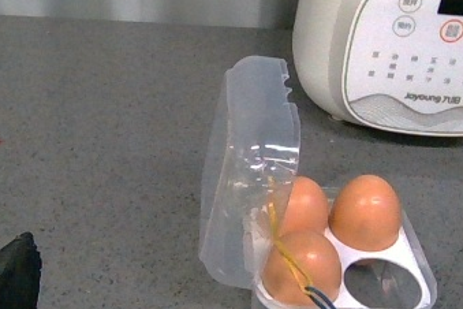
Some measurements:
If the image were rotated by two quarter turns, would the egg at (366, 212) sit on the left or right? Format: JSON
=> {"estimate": "left"}
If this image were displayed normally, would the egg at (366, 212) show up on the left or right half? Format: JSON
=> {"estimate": "right"}
